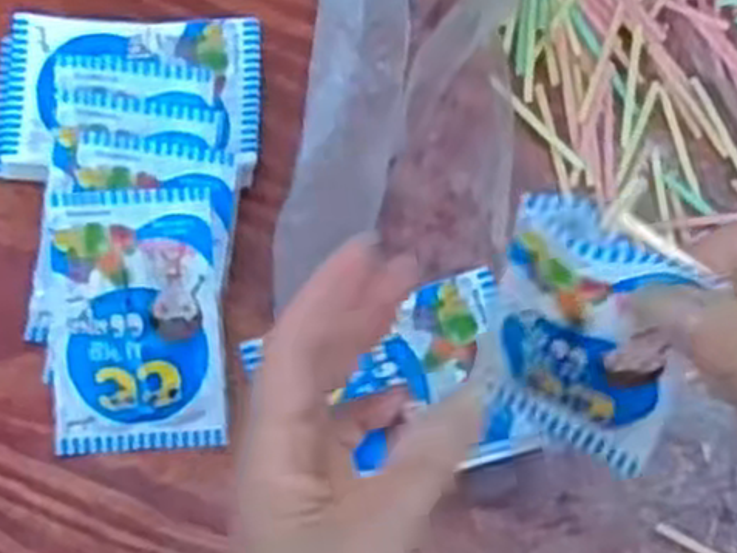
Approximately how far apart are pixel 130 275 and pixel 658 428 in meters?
0.22

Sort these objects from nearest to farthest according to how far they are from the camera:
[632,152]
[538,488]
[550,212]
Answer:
[550,212] < [538,488] < [632,152]

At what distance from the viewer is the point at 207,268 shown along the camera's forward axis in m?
0.47

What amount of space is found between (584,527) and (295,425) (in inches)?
6.16

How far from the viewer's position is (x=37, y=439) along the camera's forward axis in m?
0.47

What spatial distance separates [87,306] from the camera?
0.47 m

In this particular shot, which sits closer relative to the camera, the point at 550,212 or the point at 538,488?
the point at 550,212

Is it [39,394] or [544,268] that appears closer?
[544,268]

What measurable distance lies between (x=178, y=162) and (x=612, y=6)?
216 mm

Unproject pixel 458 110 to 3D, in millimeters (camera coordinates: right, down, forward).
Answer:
(39, -73, 504)

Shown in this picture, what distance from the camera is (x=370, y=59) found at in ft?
1.45

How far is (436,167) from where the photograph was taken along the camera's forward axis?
491 millimetres

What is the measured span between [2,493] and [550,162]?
267 millimetres

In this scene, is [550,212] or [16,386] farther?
[16,386]

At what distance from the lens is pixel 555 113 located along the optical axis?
0.52 meters

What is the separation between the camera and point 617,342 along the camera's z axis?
348mm

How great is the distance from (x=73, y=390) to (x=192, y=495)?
0.209 ft

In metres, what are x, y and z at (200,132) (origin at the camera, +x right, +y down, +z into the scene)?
(-0.068, -0.059, 0.473)

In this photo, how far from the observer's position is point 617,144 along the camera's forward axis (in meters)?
0.52

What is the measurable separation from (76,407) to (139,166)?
0.327 feet

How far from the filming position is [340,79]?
443 mm

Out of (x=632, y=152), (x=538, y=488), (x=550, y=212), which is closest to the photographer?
(x=550, y=212)

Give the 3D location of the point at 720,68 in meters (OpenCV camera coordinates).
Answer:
(0.164, -0.097, 0.532)
